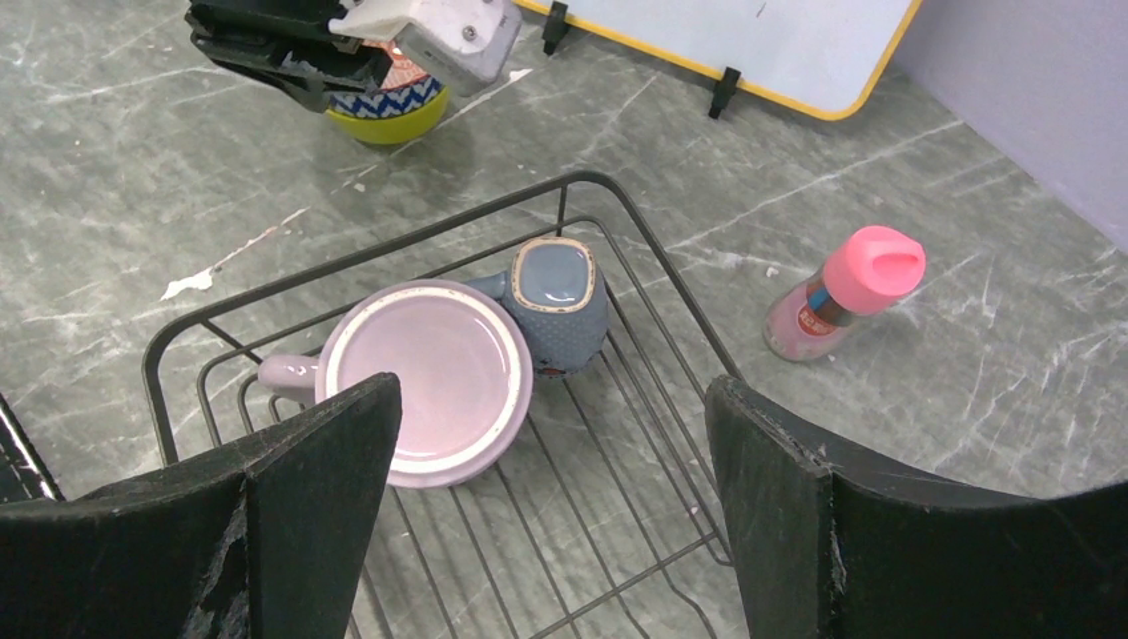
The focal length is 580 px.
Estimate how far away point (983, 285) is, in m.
0.453
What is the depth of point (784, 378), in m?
0.409
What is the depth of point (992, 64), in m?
0.469
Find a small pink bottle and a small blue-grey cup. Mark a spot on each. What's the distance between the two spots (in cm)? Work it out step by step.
Small pink bottle: at (871, 273), depth ~ 30.0 cm
Small blue-grey cup: at (550, 292), depth ~ 28.9 cm
Difference in the image plane ~ 16.8 cm
Depth difference = 30.0 - 28.9 = 1.1 cm
Total distance = sqrt(difference in the image plane**2 + depth difference**2) = sqrt(16.8**2 + 1.1**2) = 16.8 cm
